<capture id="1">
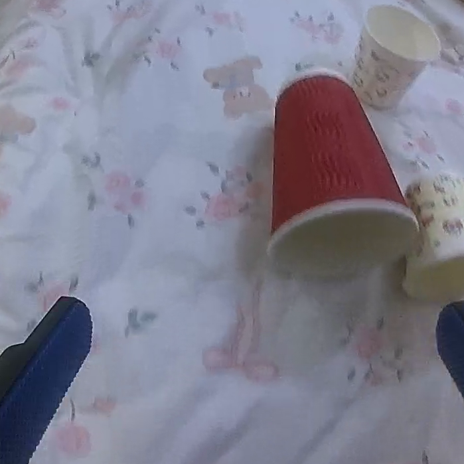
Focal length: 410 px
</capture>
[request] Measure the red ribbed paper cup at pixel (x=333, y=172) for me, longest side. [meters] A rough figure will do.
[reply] ~0.13 metres
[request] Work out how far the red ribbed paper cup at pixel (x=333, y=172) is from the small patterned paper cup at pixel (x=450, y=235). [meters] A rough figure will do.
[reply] ~0.09 metres
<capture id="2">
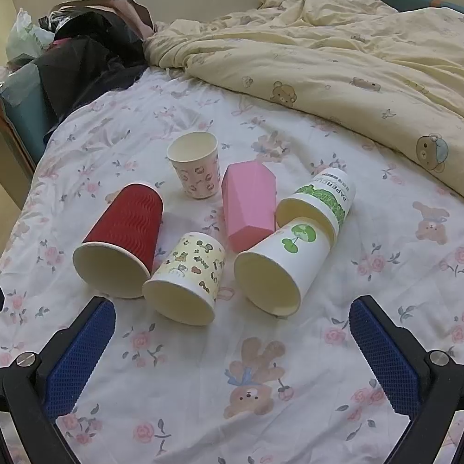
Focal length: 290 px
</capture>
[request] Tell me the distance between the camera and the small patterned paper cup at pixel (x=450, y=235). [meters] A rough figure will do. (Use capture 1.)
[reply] ~0.23 metres
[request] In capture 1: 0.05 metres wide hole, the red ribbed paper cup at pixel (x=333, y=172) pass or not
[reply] no
